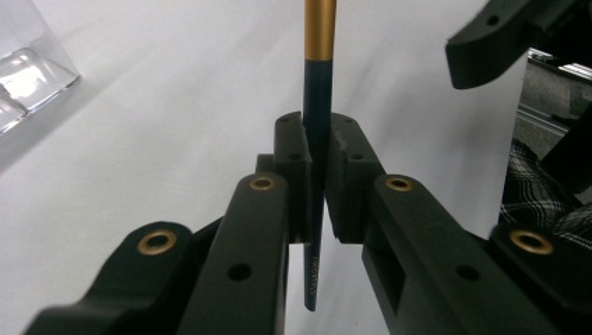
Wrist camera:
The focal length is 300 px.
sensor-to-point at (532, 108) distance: 54.8 in.
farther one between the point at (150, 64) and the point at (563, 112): The point at (563, 112).
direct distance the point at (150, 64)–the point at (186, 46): 1.3 in.
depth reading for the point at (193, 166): 7.5 in.
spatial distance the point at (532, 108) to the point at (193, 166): 66.7 in.
